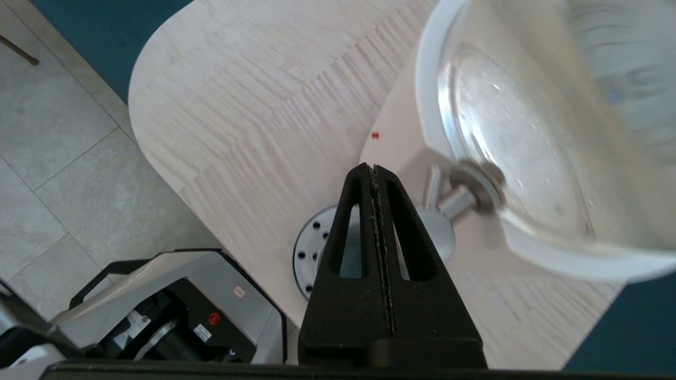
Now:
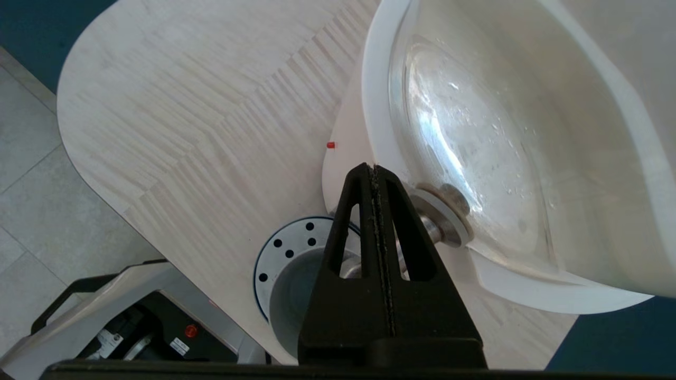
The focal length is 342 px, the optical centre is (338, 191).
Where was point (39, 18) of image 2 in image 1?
[106, 20]
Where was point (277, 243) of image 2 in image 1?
[315, 225]
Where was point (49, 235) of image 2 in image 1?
[88, 220]
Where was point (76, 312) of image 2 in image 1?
[110, 292]
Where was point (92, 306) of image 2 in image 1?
[125, 288]
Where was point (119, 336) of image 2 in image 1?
[147, 318]
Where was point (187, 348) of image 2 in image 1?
[209, 335]
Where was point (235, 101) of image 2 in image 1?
[282, 98]
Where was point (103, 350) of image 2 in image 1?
[132, 330]
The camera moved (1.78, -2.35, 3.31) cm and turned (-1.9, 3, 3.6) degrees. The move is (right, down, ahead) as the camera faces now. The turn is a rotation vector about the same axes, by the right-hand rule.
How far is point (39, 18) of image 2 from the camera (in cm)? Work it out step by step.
In image 1: (106, 20)
Lens distortion: small
Without the rotation = (106, 20) rotated by (1.9, -3, -3.6) degrees = (63, 15)
Parallax in x = 63 - 39 = 24 px
Pixels from centre = 63 - 338 = -275 px
Depth = (focal length × move right - pixels from centre × move ahead) / parallax = (342 × 1.78 - (-275) × 3.31) / 24 = (608.76 - (-910.25)) / 24 = 1519.01 / 24 = 63.3 cm
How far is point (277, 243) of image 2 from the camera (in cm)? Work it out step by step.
In image 1: (315, 225)
Lens distortion: small
Without the rotation = (315, 225) rotated by (1.9, -3, -3.6) degrees = (299, 216)
Parallax in y = 216 - 243 = -27 px
Pixels from centre = 216 - 191 = 25 px
Depth = (focal length × move down - pixels from centre × move ahead) / parallax = (342 × (-2.35) - 25 × 3.31) / (-27) = (-803.7 - 82.75) / (-27) = -886.45 / (-27) = 32.8 cm
